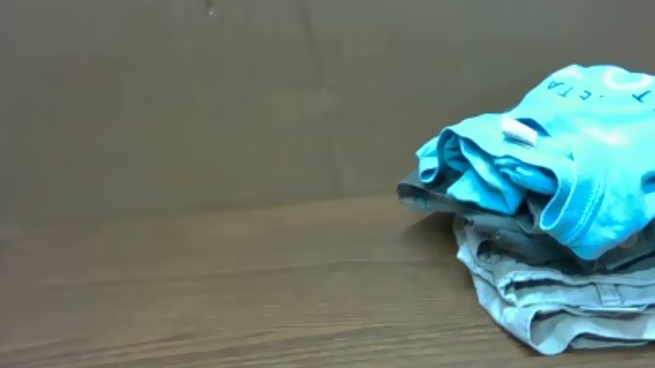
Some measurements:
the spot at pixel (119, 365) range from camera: 417 mm
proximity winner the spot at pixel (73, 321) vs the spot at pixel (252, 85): The spot at pixel (73, 321)
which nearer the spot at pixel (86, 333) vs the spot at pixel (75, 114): The spot at pixel (86, 333)
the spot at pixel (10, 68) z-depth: 641 mm
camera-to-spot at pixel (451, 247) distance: 498 mm
